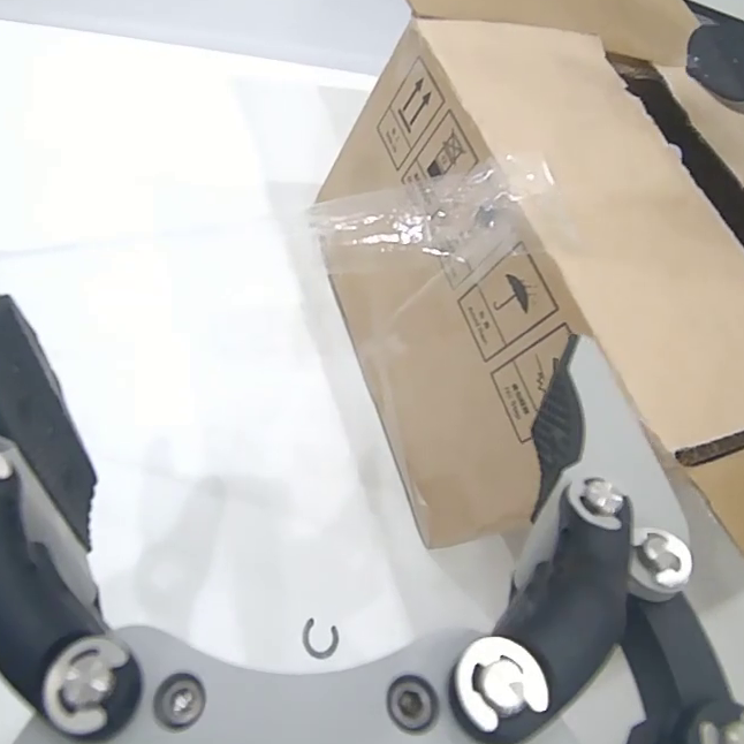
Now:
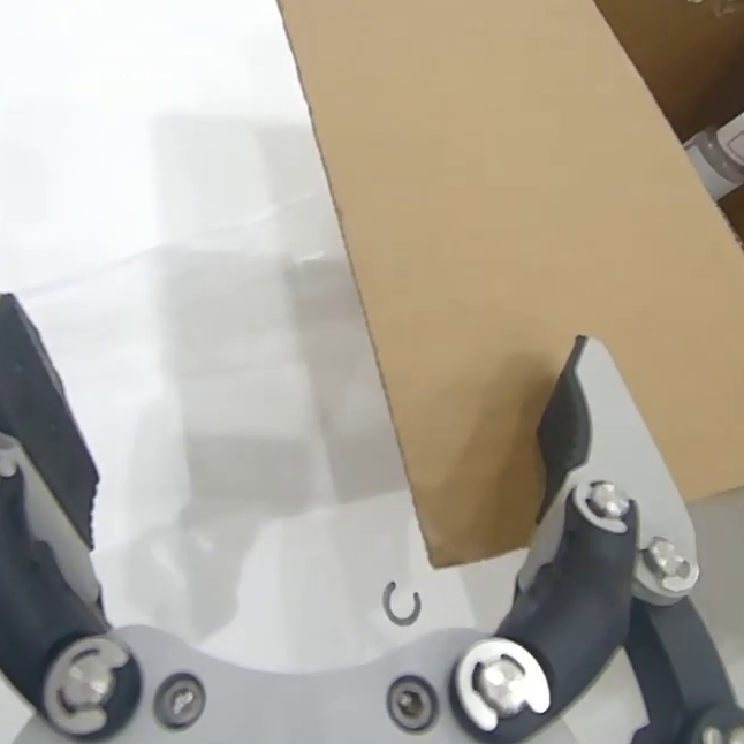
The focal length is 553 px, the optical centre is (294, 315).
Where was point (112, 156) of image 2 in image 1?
[33, 246]
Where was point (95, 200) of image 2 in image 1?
[18, 290]
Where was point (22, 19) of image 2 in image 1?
out of view
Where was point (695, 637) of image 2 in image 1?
on the gripper
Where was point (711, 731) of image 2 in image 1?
on the gripper
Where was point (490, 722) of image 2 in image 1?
on the gripper
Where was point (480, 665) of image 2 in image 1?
on the gripper
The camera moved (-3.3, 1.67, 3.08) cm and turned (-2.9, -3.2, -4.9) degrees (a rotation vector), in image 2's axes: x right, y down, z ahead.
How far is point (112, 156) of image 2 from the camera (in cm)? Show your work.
In image 1: (33, 246)
Lens distortion: small
Corrected for the turn = (33, 246) rotated by (2.9, 3.2, 4.9) degrees = (76, 199)
Parallax in y = 199 - 156 = 43 px
Pixels from centre = 199 - 315 = -116 px
Depth = (focal length × move down - pixels from centre × move ahead) / parallax = (553 × 1.67 - (-116) × 3.08) / 43 = (923.51 - (-357.28)) / 43 = 1280.79 / 43 = 29.8 cm
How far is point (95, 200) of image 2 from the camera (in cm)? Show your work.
In image 1: (18, 290)
Lens distortion: small
Corrected for the turn = (18, 290) rotated by (2.9, 3.2, 4.9) degrees = (59, 241)
Parallax in y = 241 - 200 = 41 px
Pixels from centre = 241 - 315 = -74 px
Depth = (focal length × move down - pixels from centre × move ahead) / parallax = (553 × 1.67 - (-74) × 3.08) / 41 = (923.51 - (-227.92)) / 41 = 1151.43 / 41 = 28.1 cm
